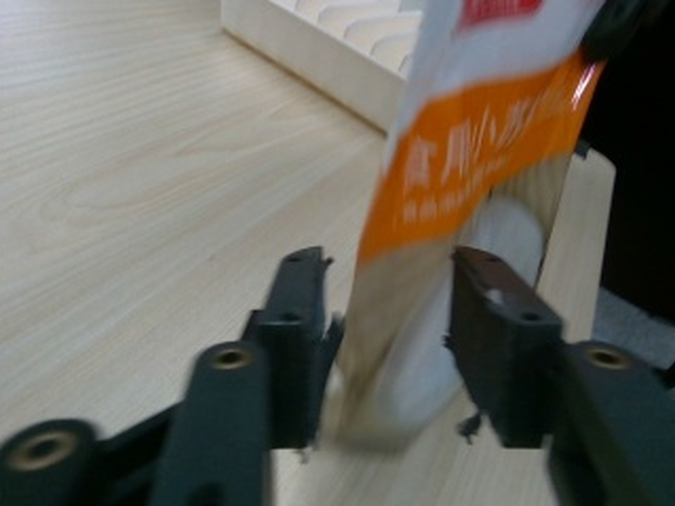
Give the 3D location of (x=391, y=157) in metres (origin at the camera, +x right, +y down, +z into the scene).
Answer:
(0.014, -0.024, 0.116)

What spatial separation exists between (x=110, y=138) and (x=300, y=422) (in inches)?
9.79

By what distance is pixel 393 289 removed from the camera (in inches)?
5.19

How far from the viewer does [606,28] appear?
143 mm

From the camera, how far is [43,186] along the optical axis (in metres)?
0.230

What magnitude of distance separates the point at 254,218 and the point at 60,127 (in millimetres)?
124

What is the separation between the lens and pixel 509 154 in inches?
5.55

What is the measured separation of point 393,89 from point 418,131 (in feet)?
0.757

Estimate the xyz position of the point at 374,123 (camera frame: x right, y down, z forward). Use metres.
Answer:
(0.029, -0.102, 0.359)

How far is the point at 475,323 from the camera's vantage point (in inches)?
3.54

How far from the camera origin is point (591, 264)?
315 millimetres

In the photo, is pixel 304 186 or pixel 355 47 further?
pixel 355 47

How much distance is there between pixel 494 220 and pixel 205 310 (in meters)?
0.129

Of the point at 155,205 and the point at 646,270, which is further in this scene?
the point at 646,270

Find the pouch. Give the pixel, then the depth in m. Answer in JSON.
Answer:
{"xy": [479, 148], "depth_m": 0.130}

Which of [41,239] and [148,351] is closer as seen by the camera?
[148,351]

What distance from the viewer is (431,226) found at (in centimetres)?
12.7

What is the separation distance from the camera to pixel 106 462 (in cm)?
6.1
